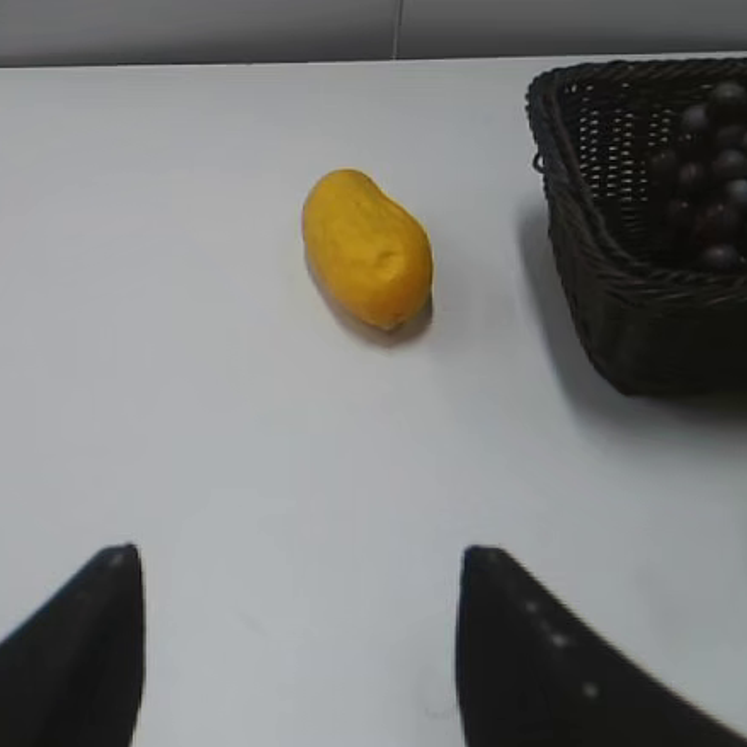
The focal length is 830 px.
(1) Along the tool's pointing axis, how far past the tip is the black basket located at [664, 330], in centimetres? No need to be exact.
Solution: 25cm.
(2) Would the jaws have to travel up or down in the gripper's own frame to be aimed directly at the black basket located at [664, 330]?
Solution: Down.
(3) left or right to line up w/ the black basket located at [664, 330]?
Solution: Right.
